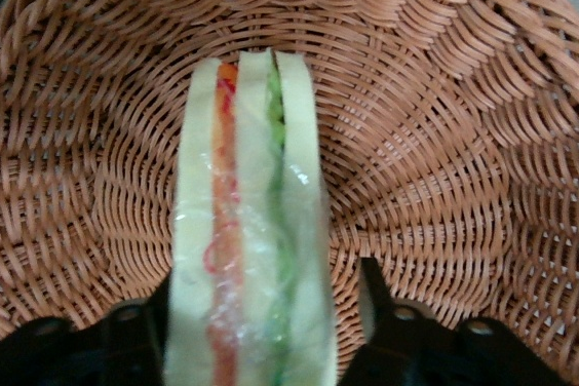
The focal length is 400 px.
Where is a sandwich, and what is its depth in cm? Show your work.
Location: (248, 233)
Edge pixels: (174, 217), (326, 217)
Apparent span = 326 - 174 = 152 px
Real span ~ 5.1 cm
Depth = focal length * real span / apparent span = 400 * 5.1 / 152 = 13.4 cm
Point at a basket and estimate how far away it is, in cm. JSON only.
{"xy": [472, 151], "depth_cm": 17.7}
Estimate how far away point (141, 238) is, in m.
0.21
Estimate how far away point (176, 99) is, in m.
0.19
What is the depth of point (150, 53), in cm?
18.9
